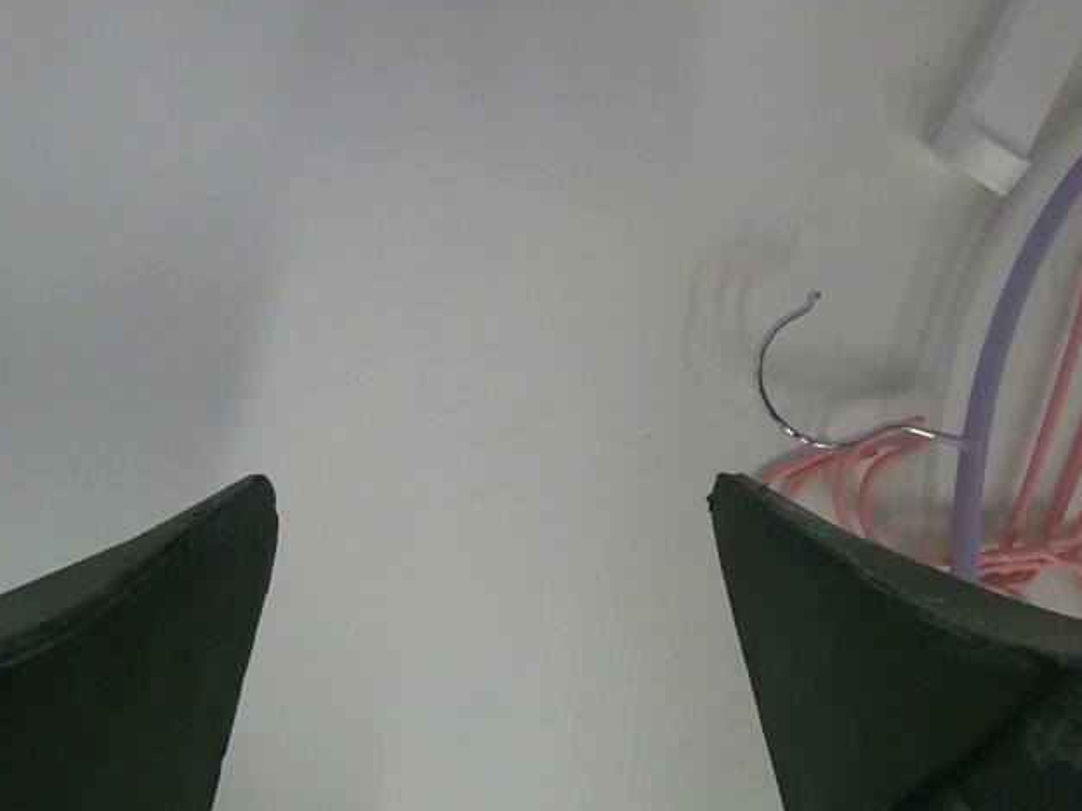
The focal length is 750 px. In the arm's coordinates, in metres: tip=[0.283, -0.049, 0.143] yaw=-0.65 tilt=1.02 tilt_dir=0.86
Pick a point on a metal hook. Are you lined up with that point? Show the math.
Metal hook: pixel (905, 426)
Spot straight below the gripper: (465, 497)
Error right in the image: about 0.176 m
Error up in the image: about 0.027 m
Image right, in the arm's axes = (cos(yaw), sin(yaw)) = (cos(-0.65), sin(-0.65)) = (0.796, -0.605)
Image up, in the arm's axes = (-sin(yaw), cos(yaw)) = (0.605, 0.796)
Move = error right * image right + error up * image up = 0.176 * (0.796, -0.605) + 0.027 * (0.605, 0.796) = (0.156, -0.085) m
Goal = tip + move = (0.283, -0.049) + (0.156, -0.085) = (0.439, -0.134) m
Distance to move = sqrt(0.156^2 + (-0.085)^2) = 0.178 m
Lined up (within 0.02 m)? 0.178 >= 0.02, so no
